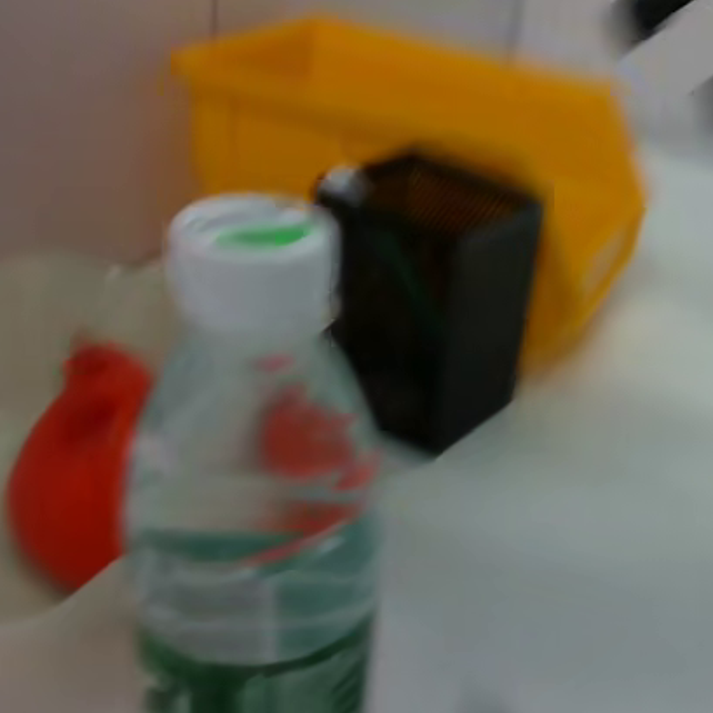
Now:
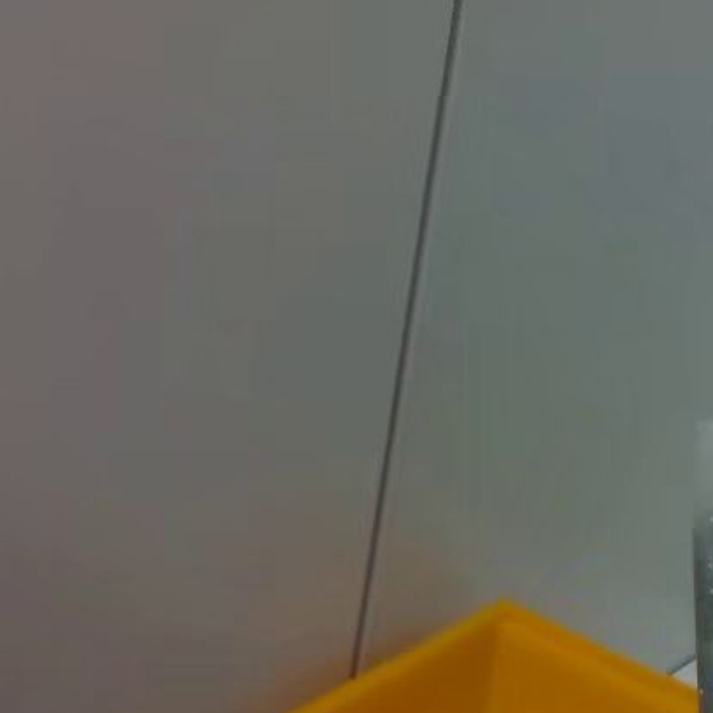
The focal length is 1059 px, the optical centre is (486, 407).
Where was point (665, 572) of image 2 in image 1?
[433, 33]
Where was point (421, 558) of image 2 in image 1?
out of view
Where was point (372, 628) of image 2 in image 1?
[225, 11]
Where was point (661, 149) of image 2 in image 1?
out of view
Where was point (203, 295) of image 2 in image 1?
out of view
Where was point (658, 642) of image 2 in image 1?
hidden
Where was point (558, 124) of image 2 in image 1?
out of view
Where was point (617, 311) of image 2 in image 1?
out of view
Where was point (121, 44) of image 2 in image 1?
out of view
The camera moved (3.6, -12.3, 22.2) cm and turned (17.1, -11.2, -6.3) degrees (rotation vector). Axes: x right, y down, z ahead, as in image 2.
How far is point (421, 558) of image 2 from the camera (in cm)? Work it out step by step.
Same point in image 1: out of view, so can't triangulate
Estimated depth ≈ 41.4 cm
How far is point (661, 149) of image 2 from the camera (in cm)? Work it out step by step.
Same point in image 1: out of view, so can't triangulate
Estimated depth ≈ 46.0 cm
